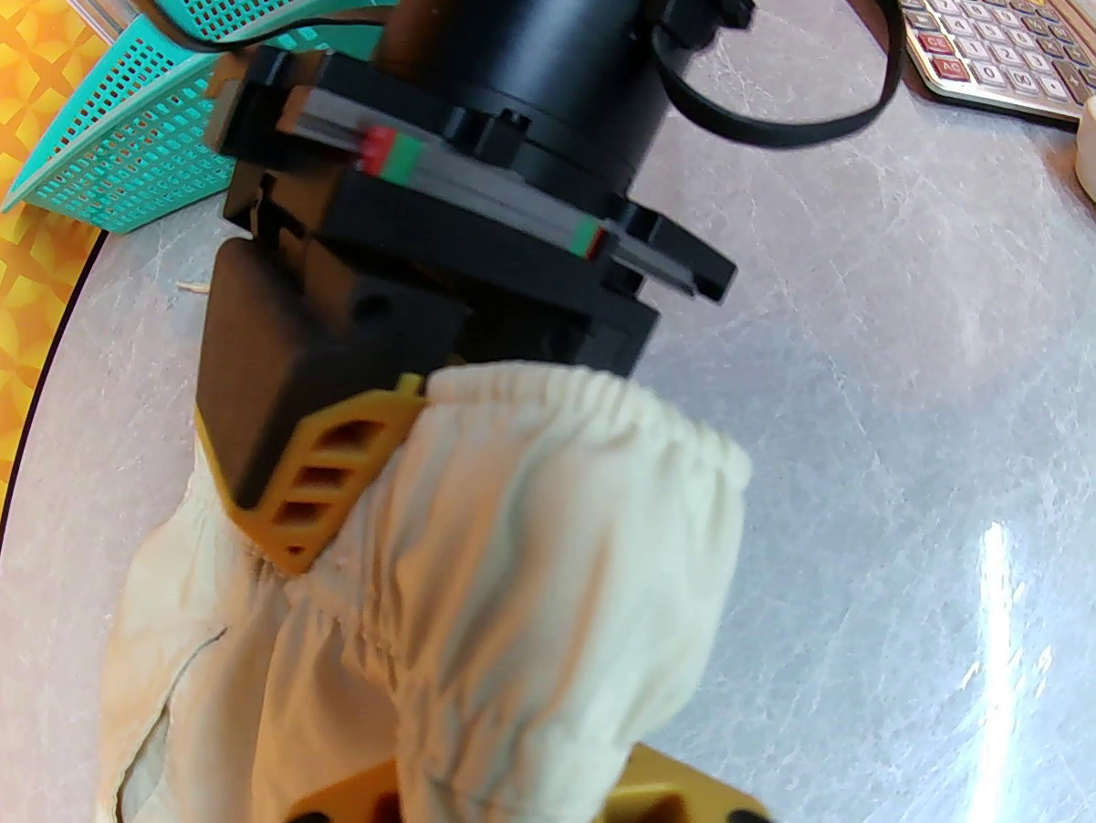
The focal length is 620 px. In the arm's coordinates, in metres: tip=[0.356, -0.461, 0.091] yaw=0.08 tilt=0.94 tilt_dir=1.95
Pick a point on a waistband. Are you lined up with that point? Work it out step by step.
Waistband: at (521, 584)
Where the gripper would land if it went straight down: (586, 696)
Error right in the picture ≈ 0.019 m (measured parallel to the ground, though from here the point appears left of the landing spot)
Error up in the picture ≈ 0.016 m
Picture right, in the arm's axes = (cos(yaw), sin(yaw)) = (cos(0.08), sin(0.08)) = (0.997, 0.080)
Picture up, in the arm's axes = (-sin(yaw), cos(yaw)) = (-0.080, 0.997)
Move = error right × picture right + error up × picture up = 0.019 × (0.997, 0.080) + 0.016 × (-0.080, 0.997) = (0.018, 0.017) m
New position = tip + move = (0.356, -0.461) + (0.018, 0.017) = (0.374, -0.444) m
Length of the move = √(0.018² + 0.017²) = 0.025 m
Lined up (within 0.02 m)? 0.025 ≥ 0.02, so no
